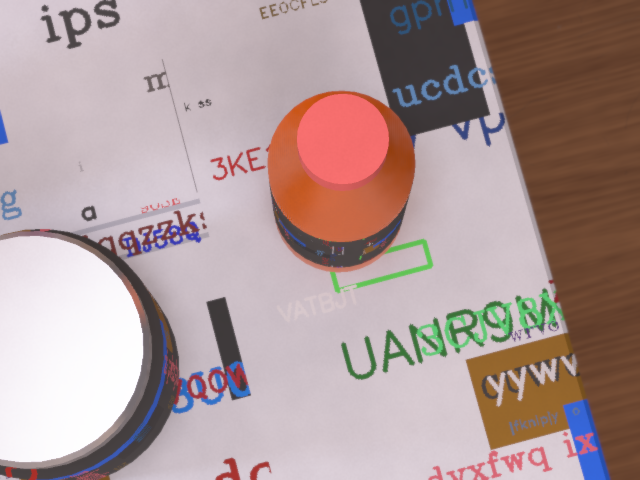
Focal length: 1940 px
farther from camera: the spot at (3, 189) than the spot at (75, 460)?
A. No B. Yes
B.
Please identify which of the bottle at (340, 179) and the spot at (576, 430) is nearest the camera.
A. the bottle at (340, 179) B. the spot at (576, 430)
A.
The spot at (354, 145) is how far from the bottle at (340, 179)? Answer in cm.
1.2 centimetres
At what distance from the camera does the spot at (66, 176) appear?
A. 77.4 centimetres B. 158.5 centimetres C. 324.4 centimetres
A.
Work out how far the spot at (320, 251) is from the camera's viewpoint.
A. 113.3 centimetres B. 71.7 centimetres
B.
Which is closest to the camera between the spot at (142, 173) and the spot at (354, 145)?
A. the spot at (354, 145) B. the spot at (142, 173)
A.
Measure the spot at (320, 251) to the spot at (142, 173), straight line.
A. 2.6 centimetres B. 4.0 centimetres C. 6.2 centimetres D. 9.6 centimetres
D.
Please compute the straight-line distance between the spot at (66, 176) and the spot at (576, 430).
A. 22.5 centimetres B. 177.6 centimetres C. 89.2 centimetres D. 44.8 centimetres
A.
